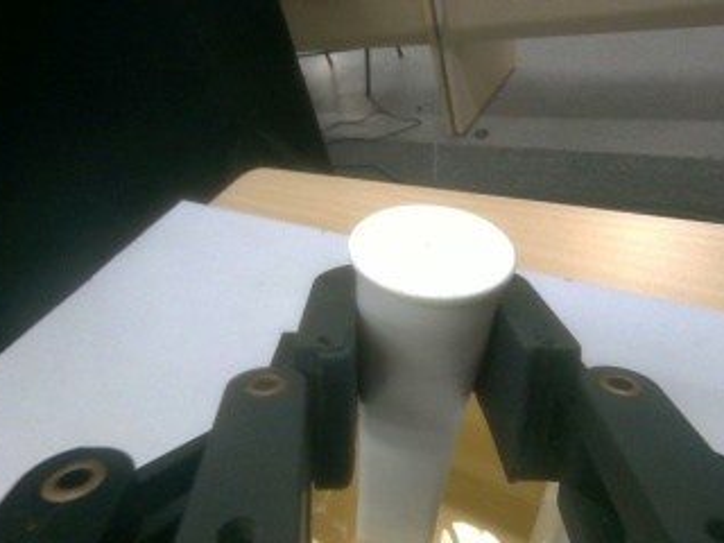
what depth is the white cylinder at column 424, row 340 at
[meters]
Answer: Close to 0.081 m.
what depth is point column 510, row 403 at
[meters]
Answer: Close to 0.078 m.
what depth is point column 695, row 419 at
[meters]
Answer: Close to 0.225 m.
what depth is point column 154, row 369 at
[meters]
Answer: Close to 0.346 m.
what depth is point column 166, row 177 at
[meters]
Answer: Close to 1.114 m.
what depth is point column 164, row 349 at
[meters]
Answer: Close to 0.359 m.
